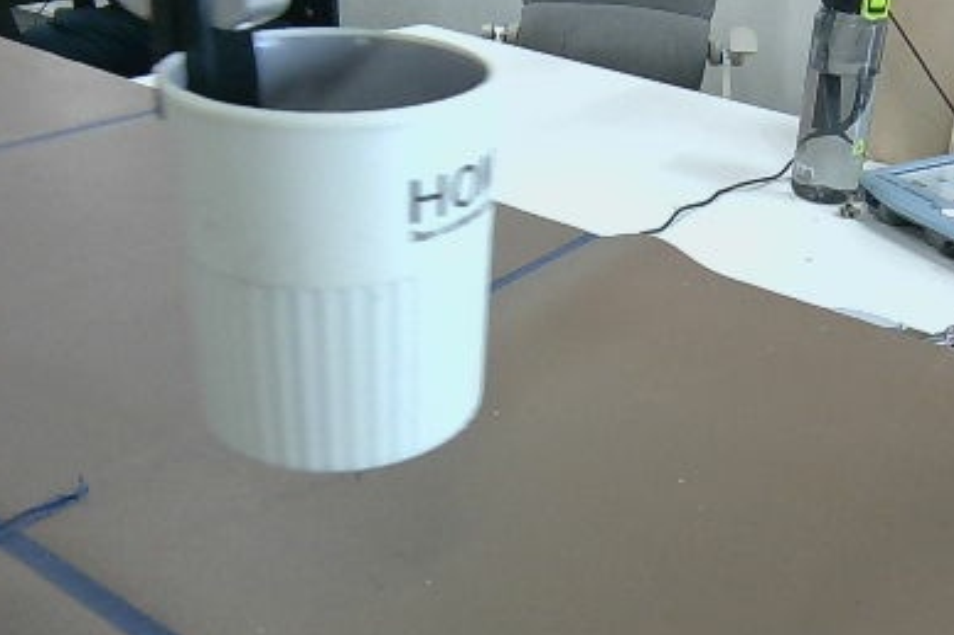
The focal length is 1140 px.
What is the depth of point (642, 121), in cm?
134.3
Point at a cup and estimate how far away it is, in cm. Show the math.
Position in the image: (313, 377)
Opposite edges: (188, 268), (490, 224)
Span in pixels = √((490 − 188)² + (268 − 224)²) = 305 px
True span ≈ 8.0 cm
Distance = focal length × true span / span in pixels = 1140 × 8.0 / 305 = 29.9 cm
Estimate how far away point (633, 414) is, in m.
0.549
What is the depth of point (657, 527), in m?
0.470
